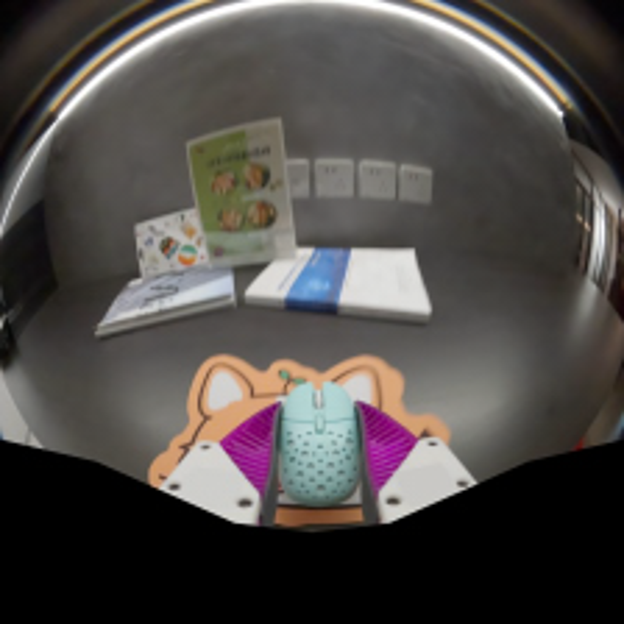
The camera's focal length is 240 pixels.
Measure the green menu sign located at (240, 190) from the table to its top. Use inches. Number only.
12.3
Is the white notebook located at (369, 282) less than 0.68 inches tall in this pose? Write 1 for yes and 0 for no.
0
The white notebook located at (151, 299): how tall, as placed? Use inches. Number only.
1.0
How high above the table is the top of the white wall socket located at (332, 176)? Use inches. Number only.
9.2
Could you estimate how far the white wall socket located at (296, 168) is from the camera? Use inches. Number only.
19.3
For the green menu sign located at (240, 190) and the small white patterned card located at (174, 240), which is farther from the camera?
small white patterned card
